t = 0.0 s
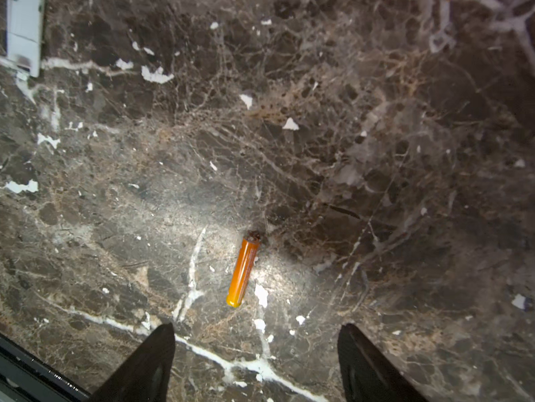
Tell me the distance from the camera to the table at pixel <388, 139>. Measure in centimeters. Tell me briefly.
The depth of the table at pixel <388, 139> is 12.2 centimeters.

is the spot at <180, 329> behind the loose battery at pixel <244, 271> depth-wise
Yes.

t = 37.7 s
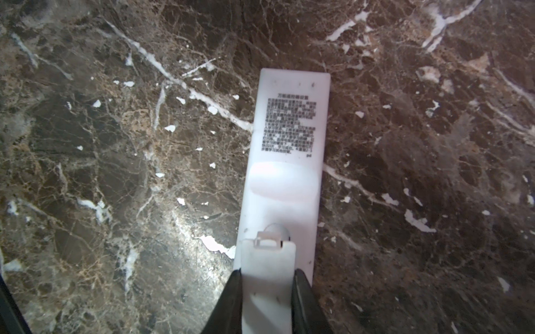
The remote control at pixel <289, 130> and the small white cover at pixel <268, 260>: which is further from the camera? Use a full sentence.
Of the remote control at pixel <289, 130> and the small white cover at pixel <268, 260>, the one farther from the camera is the remote control.

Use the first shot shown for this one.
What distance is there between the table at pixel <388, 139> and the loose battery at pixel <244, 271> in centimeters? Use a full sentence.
Between the table at pixel <388, 139> and the loose battery at pixel <244, 271>, the distance is 10.4 centimeters.

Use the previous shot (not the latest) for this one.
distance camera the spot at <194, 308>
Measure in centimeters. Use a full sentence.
The camera is separated from the spot at <194, 308> by 15.4 centimeters.

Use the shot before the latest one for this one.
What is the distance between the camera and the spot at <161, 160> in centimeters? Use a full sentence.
The distance from the camera to the spot at <161, 160> is 14.1 centimeters.

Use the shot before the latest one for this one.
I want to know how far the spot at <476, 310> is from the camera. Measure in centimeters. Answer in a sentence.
The distance from the camera to the spot at <476, 310> comes out to 12.9 centimeters.

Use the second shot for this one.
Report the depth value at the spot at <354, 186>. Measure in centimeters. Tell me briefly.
The depth at the spot at <354, 186> is 13.1 centimeters.

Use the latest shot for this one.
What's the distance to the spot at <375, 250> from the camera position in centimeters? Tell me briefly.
The depth of the spot at <375, 250> is 12.4 centimeters.

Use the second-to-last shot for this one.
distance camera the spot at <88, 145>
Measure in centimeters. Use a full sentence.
The distance from the camera to the spot at <88, 145> is 14.6 centimeters.

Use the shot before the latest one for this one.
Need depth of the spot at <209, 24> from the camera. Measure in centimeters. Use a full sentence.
Along the camera's viewing axis, the spot at <209, 24> is 12.5 centimeters out.

